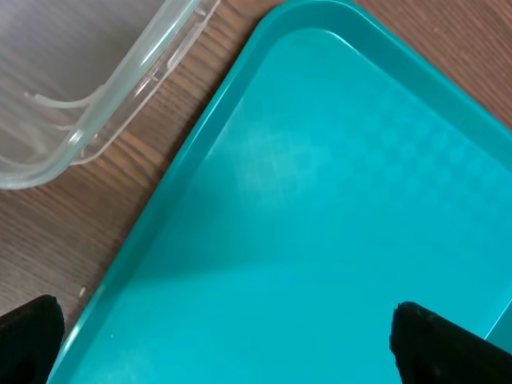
<question>How far is the teal tray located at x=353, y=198 displaced sideways from the gripper fingers (inches)?</question>
<answer>3.4 inches to the right</answer>
<question>Compute the depth of the teal tray in camera coordinates. Use inches.</question>
<answer>Around 9.4 inches</answer>
